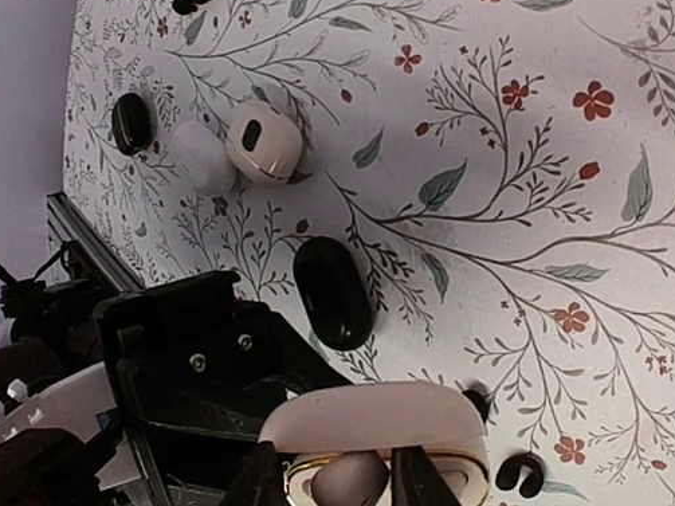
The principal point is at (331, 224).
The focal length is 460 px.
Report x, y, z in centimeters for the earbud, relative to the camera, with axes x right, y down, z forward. (0.4, 5.6, 8.8)
